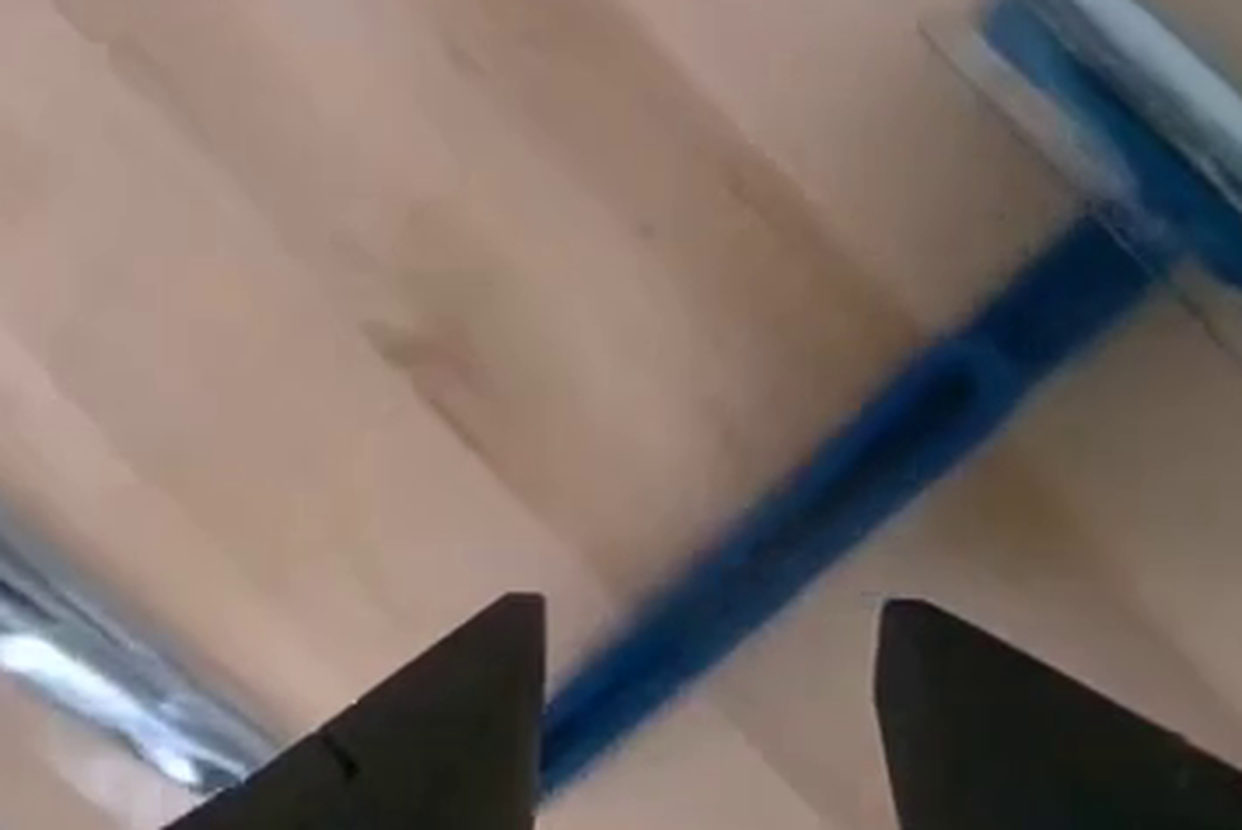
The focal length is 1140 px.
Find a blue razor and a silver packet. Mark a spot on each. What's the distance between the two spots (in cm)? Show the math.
Blue razor: at (1058, 302), depth ≈ 10.1 cm
Silver packet: at (47, 632), depth ≈ 17.2 cm
Gap in the image plane ≈ 13.4 cm
Depth gap = 17.2 - 10.1 = 7.1 cm
Total distance = √(gap in the image plane² + depth gap²) = √(13.4² + 7.1²) = 15.2 cm
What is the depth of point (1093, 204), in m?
0.098
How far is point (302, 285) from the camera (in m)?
0.137
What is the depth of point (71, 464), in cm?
16.5
